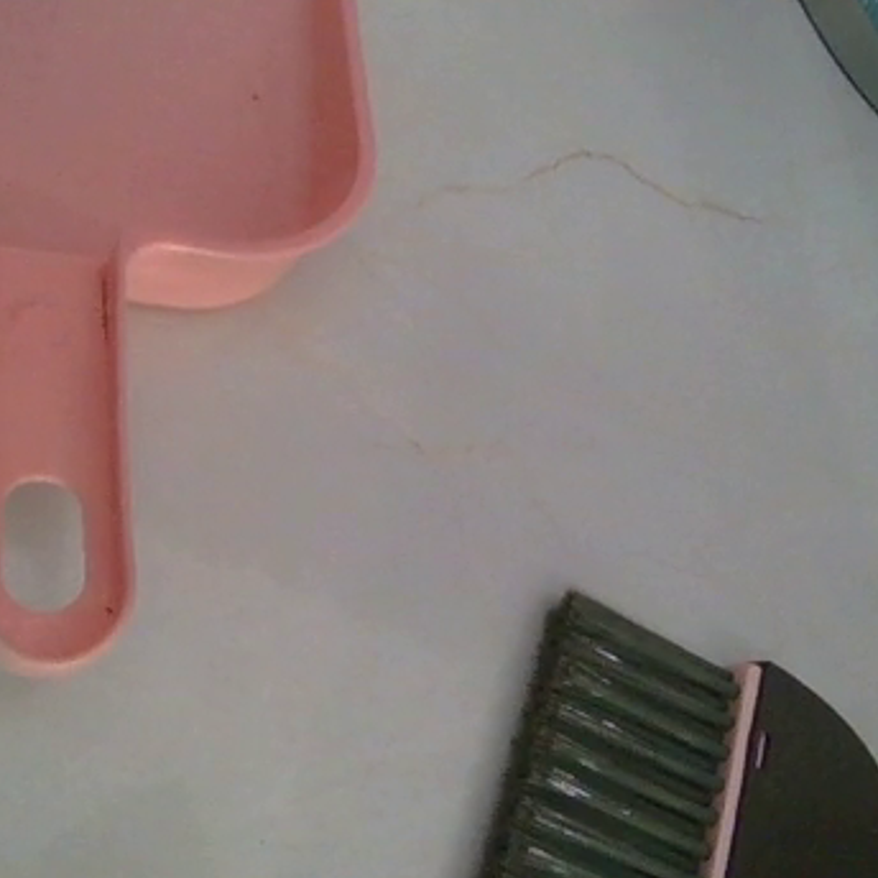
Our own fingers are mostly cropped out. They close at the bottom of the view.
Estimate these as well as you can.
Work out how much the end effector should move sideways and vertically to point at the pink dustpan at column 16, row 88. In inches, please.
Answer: Move 3.4 inches to the left and 2.2 inches up to align with the pink dustpan at column 16, row 88.
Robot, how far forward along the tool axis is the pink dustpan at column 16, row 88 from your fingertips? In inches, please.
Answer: The pink dustpan at column 16, row 88: 6.4 inches.
